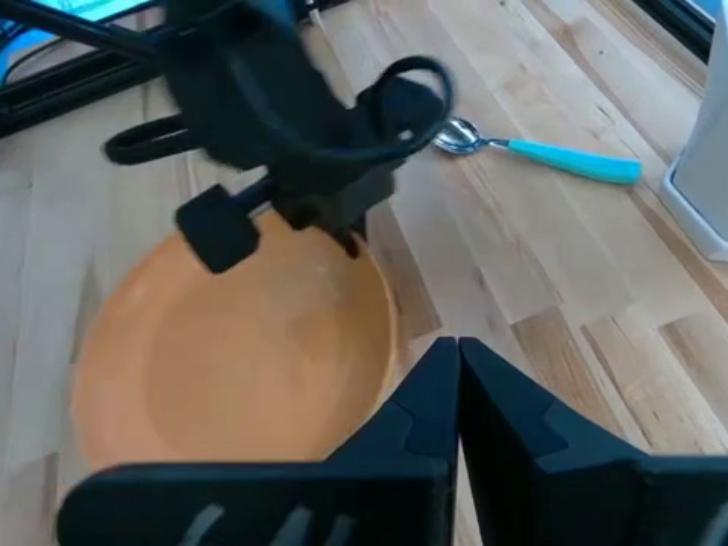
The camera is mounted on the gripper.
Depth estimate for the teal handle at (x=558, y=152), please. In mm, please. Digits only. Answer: 408
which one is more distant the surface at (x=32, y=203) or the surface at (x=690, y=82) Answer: surface at (x=32, y=203)
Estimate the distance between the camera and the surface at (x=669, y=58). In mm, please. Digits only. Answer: 444
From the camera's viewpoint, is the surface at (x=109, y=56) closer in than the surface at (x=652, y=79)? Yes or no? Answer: no
